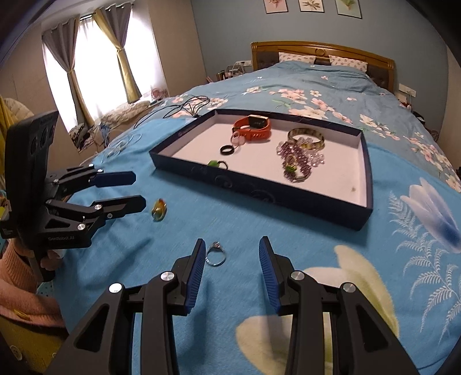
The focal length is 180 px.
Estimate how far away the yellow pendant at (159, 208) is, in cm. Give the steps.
True size ≈ 2.5 cm
Opposite edges: (154, 220), (164, 200)
Apparent size = √((164 − 154)² + (220 − 200)²) = 22 px
Distance from the camera = focal length × true size ÷ apparent size = 180 × 2.5 ÷ 22 = 20.5 cm
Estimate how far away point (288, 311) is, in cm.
6.4
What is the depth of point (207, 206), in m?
0.193
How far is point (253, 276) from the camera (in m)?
0.131
